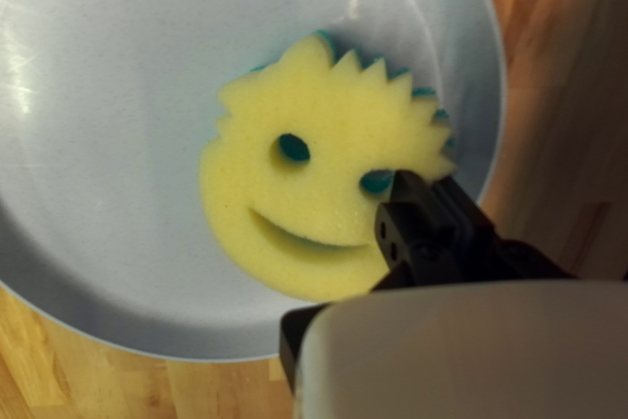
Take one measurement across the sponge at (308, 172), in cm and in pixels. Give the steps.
True size ≈ 9.9 cm
Endpoints: (245, 271), (383, 58)
Size in pixels = √((383 - 245)² + (271 - 58)²) = 254 px
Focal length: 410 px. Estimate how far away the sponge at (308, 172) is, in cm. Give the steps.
Distance from the camera = focal length · true size / size in pixels = 410 · 9.9 / 254 = 16.0 cm
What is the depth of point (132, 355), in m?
0.28
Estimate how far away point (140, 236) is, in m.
0.22
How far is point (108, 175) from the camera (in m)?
0.20
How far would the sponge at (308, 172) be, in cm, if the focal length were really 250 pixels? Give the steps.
Distance from the camera = focal length · true size / size in pixels = 250 · 9.9 / 254 = 9.7 cm
